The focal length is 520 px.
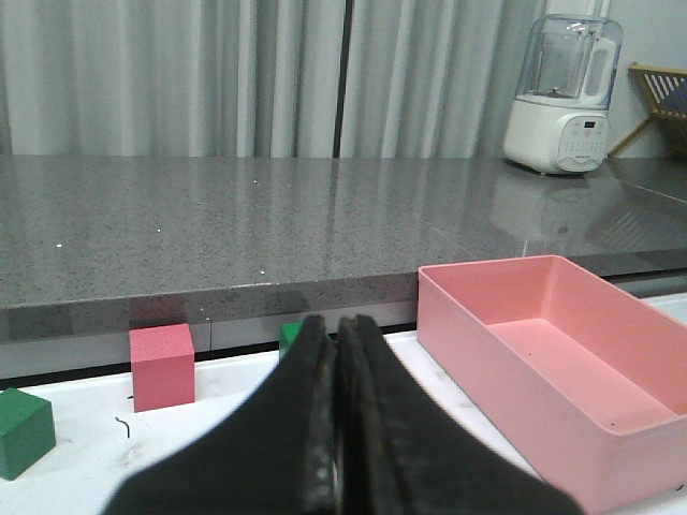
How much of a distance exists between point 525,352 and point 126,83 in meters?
0.90

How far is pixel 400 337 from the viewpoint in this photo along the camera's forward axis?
2.301ft

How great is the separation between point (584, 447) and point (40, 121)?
106.6 centimetres

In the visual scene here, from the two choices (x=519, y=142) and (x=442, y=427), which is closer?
(x=442, y=427)

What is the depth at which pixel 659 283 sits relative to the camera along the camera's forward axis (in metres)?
0.90

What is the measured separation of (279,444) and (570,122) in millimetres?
1315

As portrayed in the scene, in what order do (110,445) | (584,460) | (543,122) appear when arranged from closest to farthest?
(584,460) < (110,445) < (543,122)

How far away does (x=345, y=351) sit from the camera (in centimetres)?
10.9

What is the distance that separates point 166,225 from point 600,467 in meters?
0.60

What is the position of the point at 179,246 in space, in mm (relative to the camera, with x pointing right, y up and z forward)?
(-216, -17, 694)

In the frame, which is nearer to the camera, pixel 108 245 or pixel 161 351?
pixel 161 351

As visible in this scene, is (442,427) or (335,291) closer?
(442,427)

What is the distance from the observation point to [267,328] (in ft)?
2.11

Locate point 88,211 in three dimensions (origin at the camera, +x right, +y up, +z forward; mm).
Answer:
(-377, 32, 781)

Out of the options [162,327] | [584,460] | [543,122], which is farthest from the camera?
[543,122]

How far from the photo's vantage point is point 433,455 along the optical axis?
0.07 m

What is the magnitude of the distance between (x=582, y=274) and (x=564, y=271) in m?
0.03

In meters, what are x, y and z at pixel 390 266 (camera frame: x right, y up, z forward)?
(0.060, -0.043, 0.691)

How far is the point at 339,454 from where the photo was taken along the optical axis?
96 millimetres

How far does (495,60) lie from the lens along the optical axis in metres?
1.39

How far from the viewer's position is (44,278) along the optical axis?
1.906 feet

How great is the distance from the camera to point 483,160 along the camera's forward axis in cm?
141.6

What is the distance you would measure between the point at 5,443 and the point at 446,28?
3.897 feet
